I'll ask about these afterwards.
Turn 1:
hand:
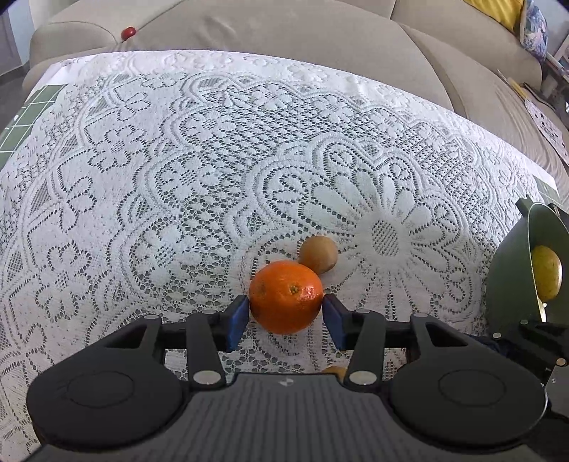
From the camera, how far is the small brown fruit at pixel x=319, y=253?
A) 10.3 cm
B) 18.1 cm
B
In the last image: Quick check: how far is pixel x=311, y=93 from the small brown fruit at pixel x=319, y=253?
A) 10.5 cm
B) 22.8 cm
B
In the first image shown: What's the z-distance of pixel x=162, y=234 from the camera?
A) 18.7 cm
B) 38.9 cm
A
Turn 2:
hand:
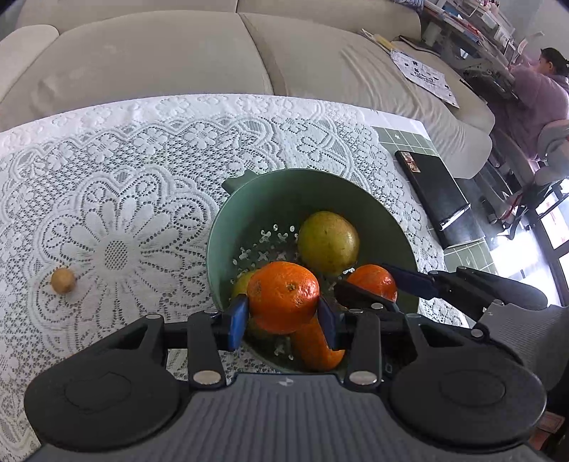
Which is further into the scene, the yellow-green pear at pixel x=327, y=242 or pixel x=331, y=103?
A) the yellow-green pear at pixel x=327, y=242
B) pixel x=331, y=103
B
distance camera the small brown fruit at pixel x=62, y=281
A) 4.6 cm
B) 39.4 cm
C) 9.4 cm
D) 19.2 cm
D
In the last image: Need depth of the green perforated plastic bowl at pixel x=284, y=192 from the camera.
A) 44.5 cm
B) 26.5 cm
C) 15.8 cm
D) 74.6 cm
B
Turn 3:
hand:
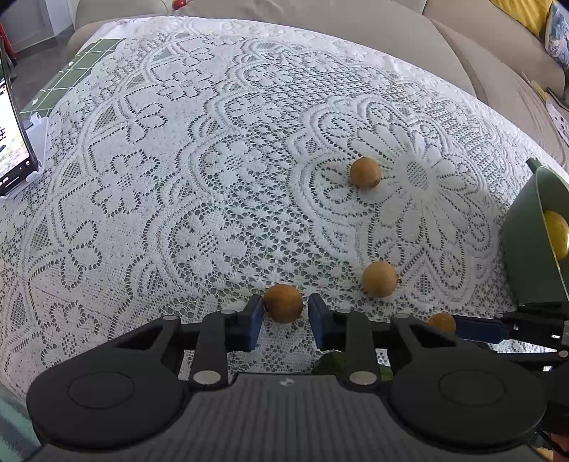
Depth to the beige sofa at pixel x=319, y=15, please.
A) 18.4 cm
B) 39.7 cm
B
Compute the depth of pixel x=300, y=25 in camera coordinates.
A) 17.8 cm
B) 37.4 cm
B
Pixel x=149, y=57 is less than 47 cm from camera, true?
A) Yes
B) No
A
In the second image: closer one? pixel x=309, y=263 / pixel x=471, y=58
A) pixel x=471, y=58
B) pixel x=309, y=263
B
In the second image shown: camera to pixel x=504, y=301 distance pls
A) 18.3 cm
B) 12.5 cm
B
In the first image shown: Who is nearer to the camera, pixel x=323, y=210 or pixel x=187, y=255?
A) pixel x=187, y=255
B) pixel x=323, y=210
A
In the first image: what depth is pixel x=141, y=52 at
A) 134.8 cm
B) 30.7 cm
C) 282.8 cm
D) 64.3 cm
B
